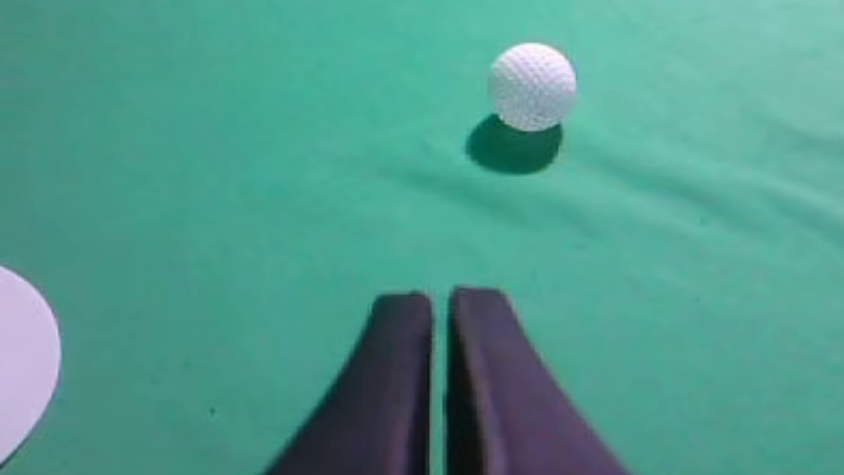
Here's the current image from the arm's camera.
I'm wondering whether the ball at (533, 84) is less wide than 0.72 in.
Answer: No.
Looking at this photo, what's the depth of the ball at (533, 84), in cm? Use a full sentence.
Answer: The ball at (533, 84) has a depth from the camera of 46.0 cm.
